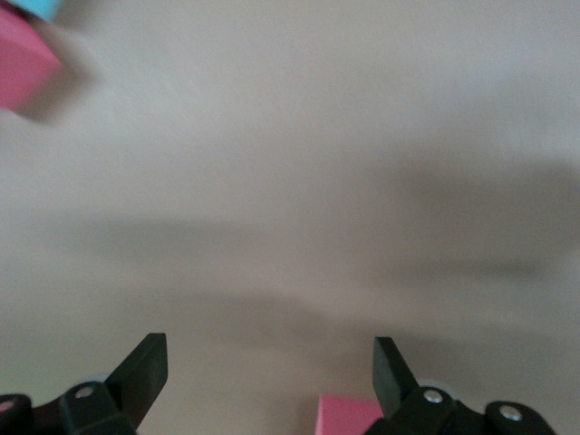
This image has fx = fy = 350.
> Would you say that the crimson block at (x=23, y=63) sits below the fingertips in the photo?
no
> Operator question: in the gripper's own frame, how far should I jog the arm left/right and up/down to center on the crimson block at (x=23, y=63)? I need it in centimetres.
left: 19.0cm; up: 17.0cm
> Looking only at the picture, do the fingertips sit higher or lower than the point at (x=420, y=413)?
higher
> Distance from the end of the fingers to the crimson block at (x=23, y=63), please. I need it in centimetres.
27.7cm
